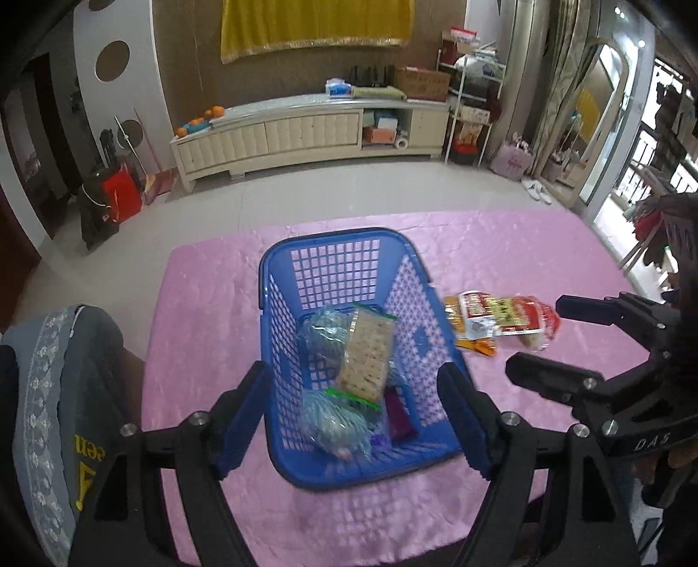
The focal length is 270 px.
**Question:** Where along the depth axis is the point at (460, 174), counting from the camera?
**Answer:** about 1.56 m

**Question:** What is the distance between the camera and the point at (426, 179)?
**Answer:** about 1.49 m

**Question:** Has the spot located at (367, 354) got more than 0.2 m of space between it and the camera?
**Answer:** yes

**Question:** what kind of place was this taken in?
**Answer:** It looks like a living room in a home, with a table in the foreground.

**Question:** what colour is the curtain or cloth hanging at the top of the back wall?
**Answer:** It's yellow, with a fringed trim along the bottom.

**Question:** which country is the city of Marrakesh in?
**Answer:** Marrakesh is in Morocco.

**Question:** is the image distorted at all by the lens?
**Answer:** Yes, it has a wide-angle look with curved, darkened corners.

